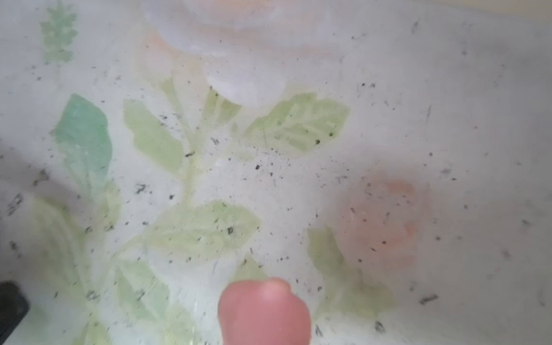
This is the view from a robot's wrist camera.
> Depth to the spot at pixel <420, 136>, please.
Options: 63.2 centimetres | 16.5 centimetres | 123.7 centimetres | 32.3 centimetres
16.5 centimetres
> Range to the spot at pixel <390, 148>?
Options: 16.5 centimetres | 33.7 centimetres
16.5 centimetres
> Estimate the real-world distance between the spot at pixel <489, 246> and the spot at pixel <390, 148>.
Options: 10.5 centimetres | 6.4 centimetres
6.4 centimetres
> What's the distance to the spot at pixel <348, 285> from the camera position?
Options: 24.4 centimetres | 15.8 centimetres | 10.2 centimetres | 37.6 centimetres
15.8 centimetres
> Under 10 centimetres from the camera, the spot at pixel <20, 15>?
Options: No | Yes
No
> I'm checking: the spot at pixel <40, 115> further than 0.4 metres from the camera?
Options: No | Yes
No
